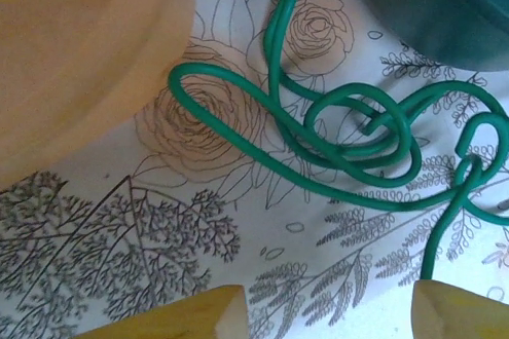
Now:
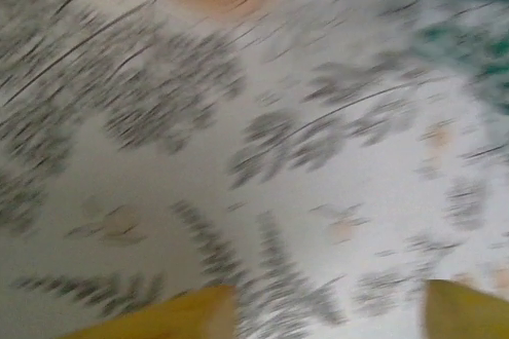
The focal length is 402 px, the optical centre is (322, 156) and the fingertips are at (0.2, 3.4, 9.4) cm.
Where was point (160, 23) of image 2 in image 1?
[141, 198]
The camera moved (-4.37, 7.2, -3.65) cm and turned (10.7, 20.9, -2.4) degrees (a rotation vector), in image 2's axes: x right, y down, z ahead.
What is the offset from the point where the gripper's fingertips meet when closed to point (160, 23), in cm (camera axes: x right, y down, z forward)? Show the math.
In image 1: (141, 198)
Lens distortion: small
Corrected for the turn = (141, 198) rotated by (-10.7, -20.9, 2.4) degrees = (-102, 288)
Disparity in y = 288 − 23 = 265 px
Pixels from centre = 288 − 156 = 132 px
Depth = (focal length × move down − pixels from centre × move ahead) / disparity = (402 × 7.2 − 132 × (-3.65)) / 265 = (2894.4 − (-481.8)) / 265 = 3376.2 / 265 = 12.7 cm
Right of the camera = (x − centre x) × depth / focal length = (160 − 322) × 12.7 / 402 = -5.1 cm
Down from the camera = (y − centre y) × depth / focal length = (23 − 156) × 12.7 / 402 = -4.2 cm
From the fingertips = (right, down, depth) − fingertips = (-5.1, -4.2, 12.7) − (0.2, 3.4, 9.4) = (-5.3, -7.6, 3.3) cm
Between the fingers? no
